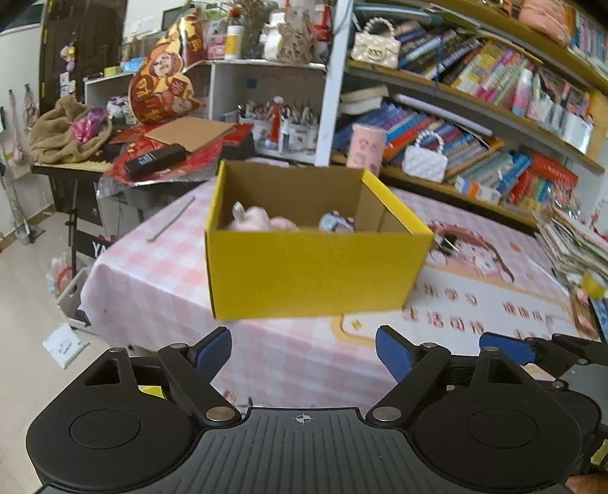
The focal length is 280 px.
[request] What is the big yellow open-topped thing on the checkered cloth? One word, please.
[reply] Box
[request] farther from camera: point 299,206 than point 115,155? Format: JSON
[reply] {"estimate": false}
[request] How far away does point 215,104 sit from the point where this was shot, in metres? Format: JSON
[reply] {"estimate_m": 0.836}
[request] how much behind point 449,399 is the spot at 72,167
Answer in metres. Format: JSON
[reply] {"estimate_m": 0.596}
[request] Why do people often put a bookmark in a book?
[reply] To remember where they stopped reading
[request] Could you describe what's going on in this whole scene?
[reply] An open yellow box holding a few small soft-looking items sits on a table with a pink and white checkered cloth. Behind it are shelves crowded with books, handbags and bottles, and a cluttered side table stands to the left. Black gripper parts with blue tips show at the bottom of the view.
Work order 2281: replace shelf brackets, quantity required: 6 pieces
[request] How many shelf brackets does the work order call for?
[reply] 6 pieces
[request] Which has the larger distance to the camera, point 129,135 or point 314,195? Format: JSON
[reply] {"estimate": "point 129,135"}
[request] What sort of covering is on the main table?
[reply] A pink and white checkered tablecloth
